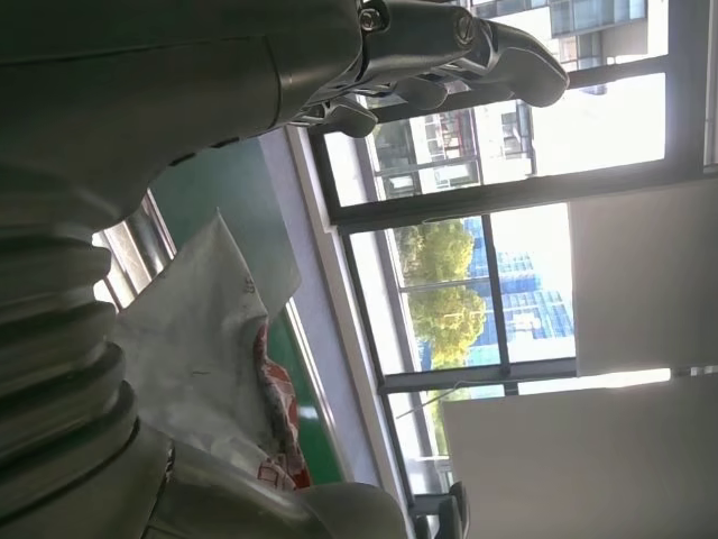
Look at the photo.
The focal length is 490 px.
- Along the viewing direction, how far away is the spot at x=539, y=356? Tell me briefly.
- The camera is separated from the spot at x=539, y=356 by 2.91 m.
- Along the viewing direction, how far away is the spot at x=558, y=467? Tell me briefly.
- The camera is separated from the spot at x=558, y=467 by 2.72 m.
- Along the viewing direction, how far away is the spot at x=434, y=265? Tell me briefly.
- The camera is separated from the spot at x=434, y=265 by 2.94 m.
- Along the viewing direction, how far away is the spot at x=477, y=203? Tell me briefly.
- The camera is separated from the spot at x=477, y=203 by 2.73 m.
